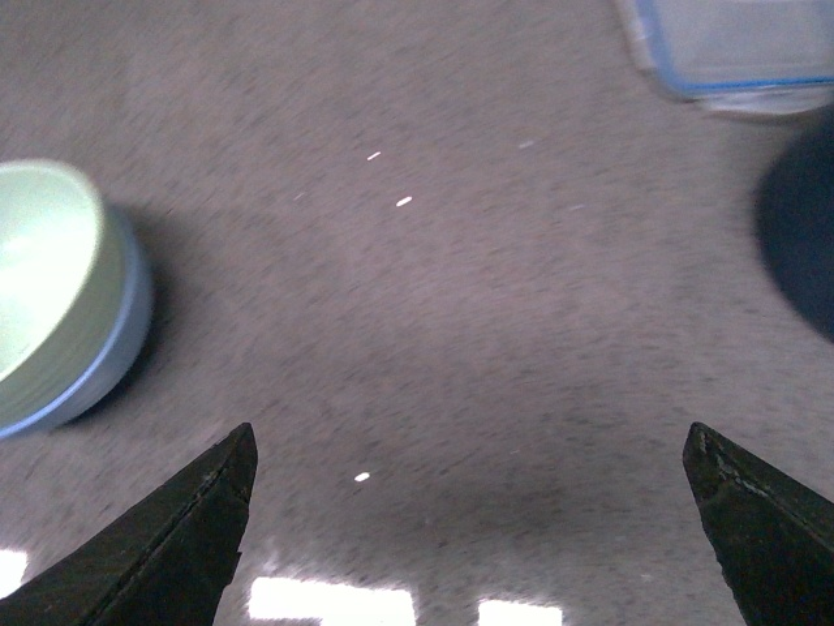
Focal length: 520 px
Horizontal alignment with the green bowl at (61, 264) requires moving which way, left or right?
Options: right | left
left
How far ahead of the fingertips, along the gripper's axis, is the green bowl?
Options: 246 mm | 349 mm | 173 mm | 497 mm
173 mm
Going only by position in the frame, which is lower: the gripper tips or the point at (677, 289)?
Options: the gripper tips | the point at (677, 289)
the gripper tips
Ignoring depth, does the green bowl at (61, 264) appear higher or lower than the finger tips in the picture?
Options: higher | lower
higher
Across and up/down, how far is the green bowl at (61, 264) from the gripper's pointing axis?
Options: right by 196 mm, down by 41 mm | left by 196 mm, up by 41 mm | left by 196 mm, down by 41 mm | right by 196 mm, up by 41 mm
left by 196 mm, down by 41 mm
